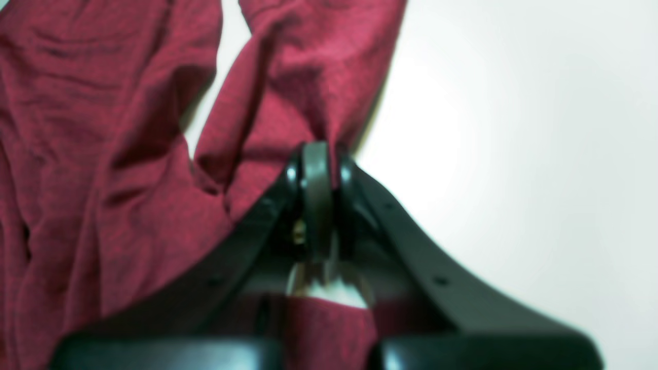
Question: Estimate how far the point at (x=503, y=103) lies from the point at (x=438, y=262) in the physical scene. Measure in inches. Round it.
Answer: Around 4 inches.

Question: Estimate how far the point at (x=481, y=218) lies from the point at (x=474, y=44) in the physical scene. Measure in inches. Round it.
Answer: Around 3 inches.

Question: Tell me: the point at (x=438, y=262) or the point at (x=481, y=218), which is nearer the camera?
Answer: The point at (x=438, y=262).

Question: What distance is the point at (x=474, y=44) from the camera at, in inches? Round it.
Answer: Around 5 inches.

Question: how far away is the point at (x=491, y=233) from the camera in this shot
Measure in inches. Round it.
Answer: Around 4 inches.

Question: Give me the range from the camera to the point at (x=608, y=275). Measure in inches. Round it.
Answer: Around 4 inches.

